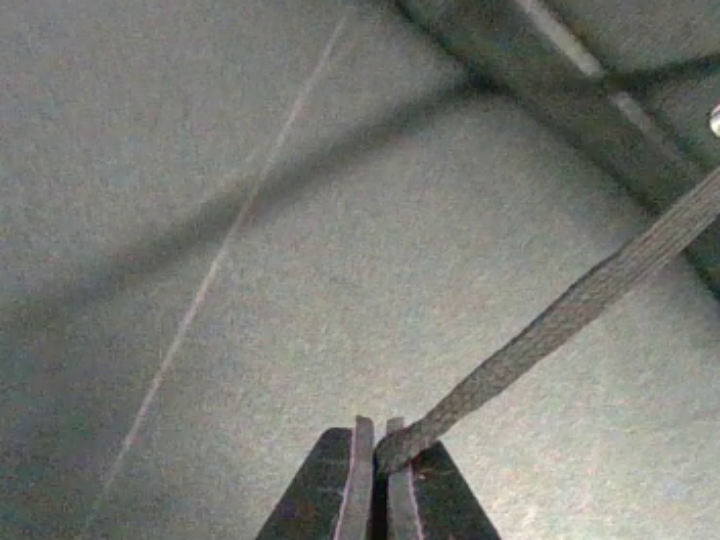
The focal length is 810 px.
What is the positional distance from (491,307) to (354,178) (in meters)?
0.04

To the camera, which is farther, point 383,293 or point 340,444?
point 383,293

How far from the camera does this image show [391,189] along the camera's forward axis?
0.17 meters

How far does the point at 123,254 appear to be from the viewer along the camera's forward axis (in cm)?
14.4

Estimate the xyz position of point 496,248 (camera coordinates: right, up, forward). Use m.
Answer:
(0.029, 0.005, 0.171)

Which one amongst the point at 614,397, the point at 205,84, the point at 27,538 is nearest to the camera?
the point at 27,538

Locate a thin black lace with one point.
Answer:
[678,234]

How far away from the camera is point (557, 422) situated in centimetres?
16.9

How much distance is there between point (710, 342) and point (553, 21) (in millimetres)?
87

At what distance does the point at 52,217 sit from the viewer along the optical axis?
0.460 ft

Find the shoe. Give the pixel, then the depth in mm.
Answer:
(698, 43), 148 mm

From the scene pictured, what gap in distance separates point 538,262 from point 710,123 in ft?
0.15

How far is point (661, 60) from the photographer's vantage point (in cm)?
14.9

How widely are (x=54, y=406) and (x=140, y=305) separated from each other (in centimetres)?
2.1

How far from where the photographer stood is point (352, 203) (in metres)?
0.16

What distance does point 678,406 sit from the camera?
181mm

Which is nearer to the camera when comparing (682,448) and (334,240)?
(334,240)

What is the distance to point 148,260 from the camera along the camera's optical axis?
0.476 ft

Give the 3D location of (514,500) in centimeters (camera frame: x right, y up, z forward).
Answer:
(3.0, -4.5, 16.2)
